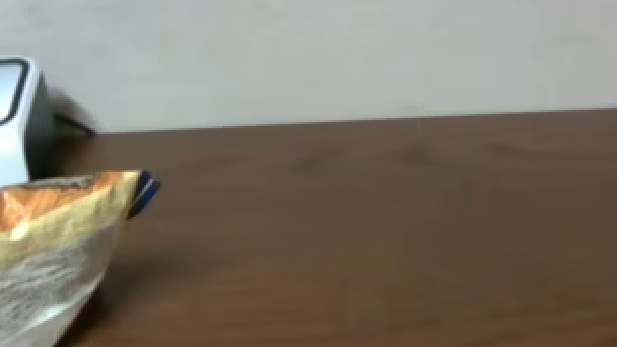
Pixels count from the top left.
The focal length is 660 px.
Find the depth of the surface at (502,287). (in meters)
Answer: 0.392m
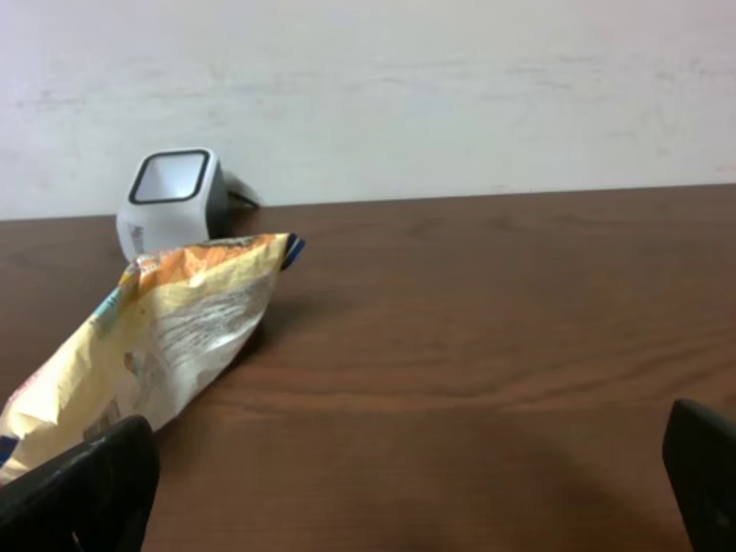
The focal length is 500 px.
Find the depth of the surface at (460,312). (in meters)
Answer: 0.408m
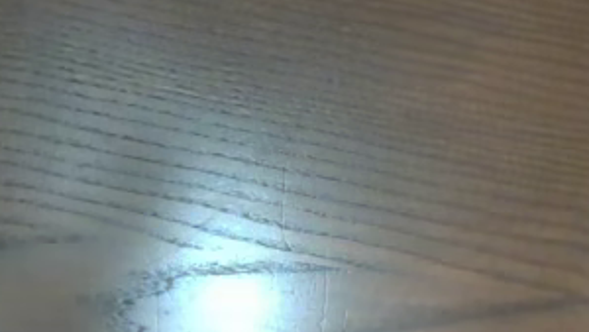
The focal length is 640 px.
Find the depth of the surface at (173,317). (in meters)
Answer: 0.275m
